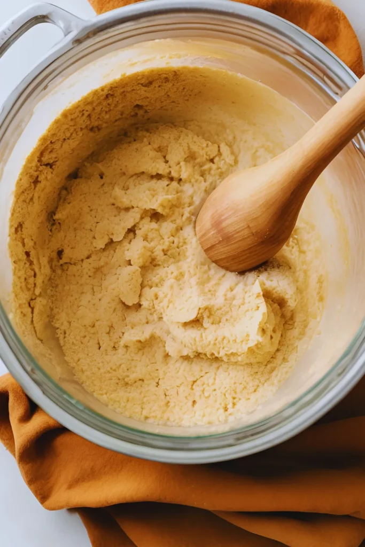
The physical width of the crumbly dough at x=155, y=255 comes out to 195 millimeters.
